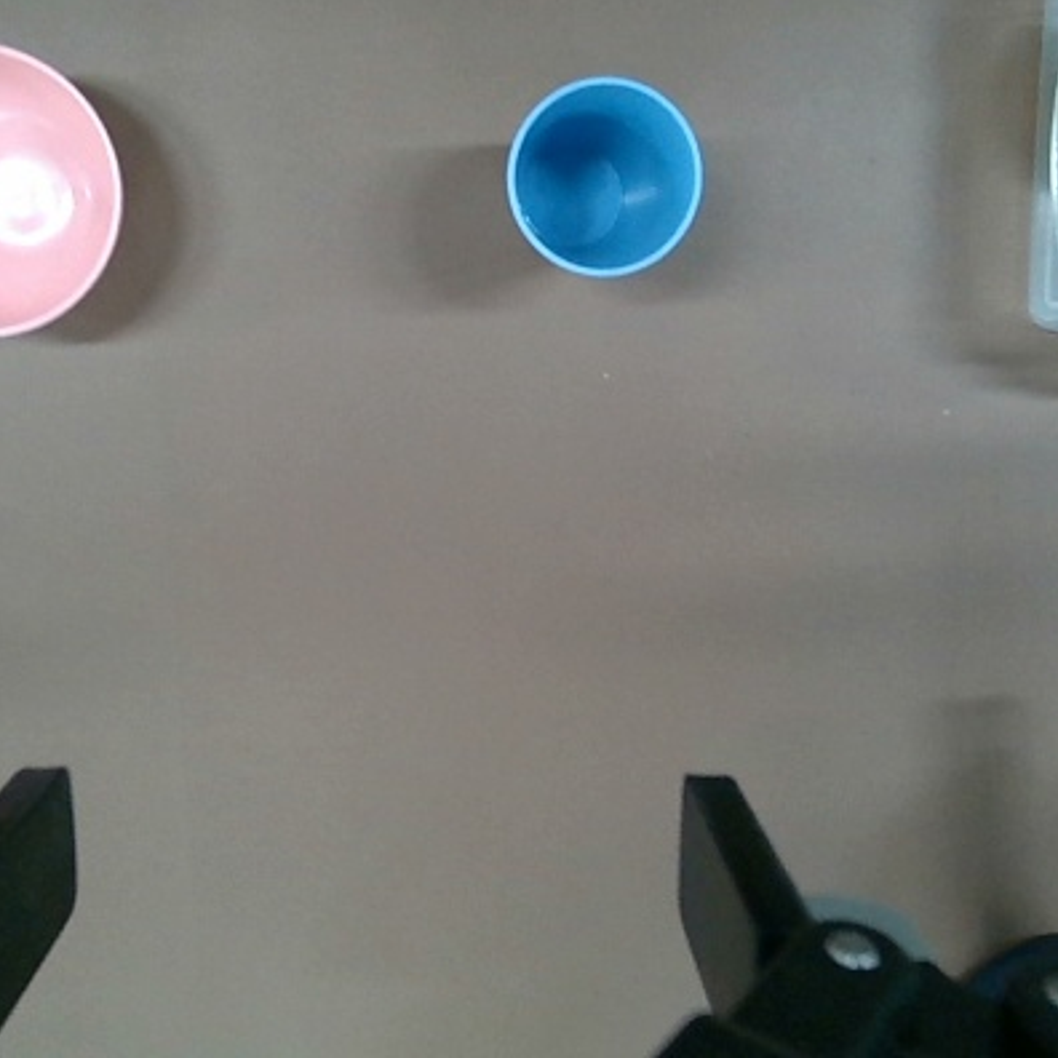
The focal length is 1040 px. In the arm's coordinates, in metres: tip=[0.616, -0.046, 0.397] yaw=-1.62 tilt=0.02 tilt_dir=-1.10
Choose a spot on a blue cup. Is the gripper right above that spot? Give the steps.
Blue cup: at (605, 164)
Where the gripper would land: (416, 453)
Error right in the image ≈ 0.100 m
Error up in the image ≈ 0.151 m
Image right, in the arm's axes = (cos(yaw), sin(yaw)) = (cos(-1.62), sin(-1.62)) = (-0.049, -0.999)
Image up, in the arm's axes = (-sin(yaw), cos(yaw)) = (0.999, -0.049)
Move = error right × image right + error up × image up = 0.100 × (-0.049, -0.999) + 0.151 × (0.999, -0.049) = (0.146, -0.107) m
Goal = tip + move = (0.616, -0.046) + (0.146, -0.107) = (0.762, -0.153) m
Distance to move = √(0.146² + (-0.107)²) = 0.181 m
Lined up (within 0.02 m)? 0.181 ≥ 0.02, so no
